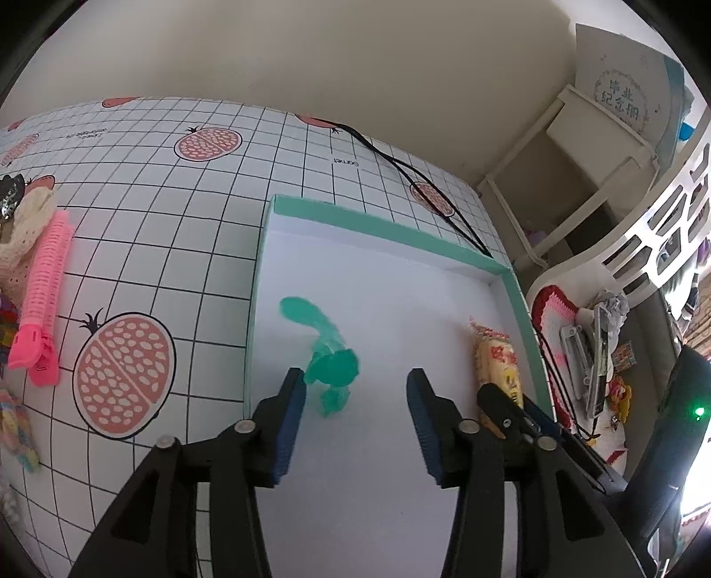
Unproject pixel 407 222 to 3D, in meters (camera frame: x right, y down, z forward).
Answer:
(0.050, -0.079, 0.249)

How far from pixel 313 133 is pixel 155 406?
30.2 cm

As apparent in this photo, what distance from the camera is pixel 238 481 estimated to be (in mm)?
50

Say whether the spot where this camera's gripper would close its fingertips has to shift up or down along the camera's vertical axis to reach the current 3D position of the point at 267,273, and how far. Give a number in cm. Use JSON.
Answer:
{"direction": "up", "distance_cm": 5.4}

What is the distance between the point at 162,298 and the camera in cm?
12.4

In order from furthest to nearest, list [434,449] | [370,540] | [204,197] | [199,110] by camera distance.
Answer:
[199,110] > [204,197] > [370,540] > [434,449]

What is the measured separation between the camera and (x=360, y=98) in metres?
0.328

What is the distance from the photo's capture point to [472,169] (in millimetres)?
443

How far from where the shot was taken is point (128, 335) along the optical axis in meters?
0.106

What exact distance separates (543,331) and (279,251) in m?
0.321

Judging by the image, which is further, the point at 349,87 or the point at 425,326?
the point at 349,87

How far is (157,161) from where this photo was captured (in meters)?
0.161

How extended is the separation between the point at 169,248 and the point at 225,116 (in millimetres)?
194

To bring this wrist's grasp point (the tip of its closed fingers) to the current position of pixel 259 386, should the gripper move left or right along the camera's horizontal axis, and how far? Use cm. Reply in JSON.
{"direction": "left", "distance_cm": 4.7}

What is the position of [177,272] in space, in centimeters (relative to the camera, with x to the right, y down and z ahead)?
(-10.3, -1.9, 13.4)

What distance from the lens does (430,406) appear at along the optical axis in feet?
0.287

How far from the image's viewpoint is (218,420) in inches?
4.36

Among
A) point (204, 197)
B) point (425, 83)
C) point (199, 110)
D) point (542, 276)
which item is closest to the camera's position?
point (204, 197)

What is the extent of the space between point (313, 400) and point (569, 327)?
0.382 metres

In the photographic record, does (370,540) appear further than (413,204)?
No

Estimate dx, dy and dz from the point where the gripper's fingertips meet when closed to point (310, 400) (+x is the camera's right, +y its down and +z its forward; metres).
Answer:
(-0.022, 0.014, 0.002)

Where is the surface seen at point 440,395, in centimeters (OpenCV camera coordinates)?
(5.6, 5.9, 16.7)

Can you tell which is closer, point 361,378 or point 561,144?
point 361,378

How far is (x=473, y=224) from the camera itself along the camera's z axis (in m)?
0.316

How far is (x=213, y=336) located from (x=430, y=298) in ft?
0.507

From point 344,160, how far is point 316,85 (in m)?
0.180

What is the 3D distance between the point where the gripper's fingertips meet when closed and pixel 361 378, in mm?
21
